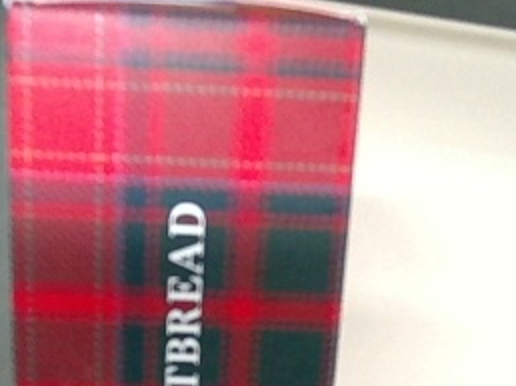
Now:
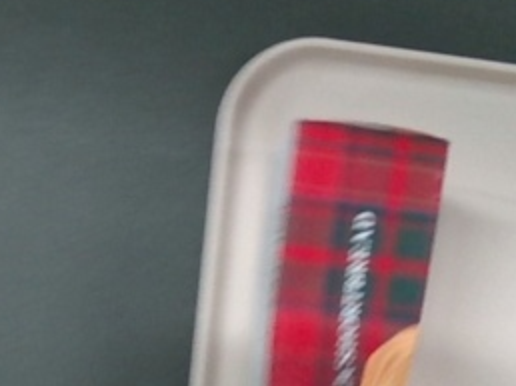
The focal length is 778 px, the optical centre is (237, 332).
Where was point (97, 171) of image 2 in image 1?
hidden
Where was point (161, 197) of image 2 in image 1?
hidden
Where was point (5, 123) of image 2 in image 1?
out of view
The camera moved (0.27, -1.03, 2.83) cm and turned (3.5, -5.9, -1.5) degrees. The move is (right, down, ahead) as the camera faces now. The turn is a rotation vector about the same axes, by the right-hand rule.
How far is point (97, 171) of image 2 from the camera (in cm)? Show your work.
In image 1: hidden, so can't triangulate
Depth ≈ 30.2 cm
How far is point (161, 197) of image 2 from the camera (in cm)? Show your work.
In image 1: hidden, so can't triangulate
Depth ≈ 30.4 cm
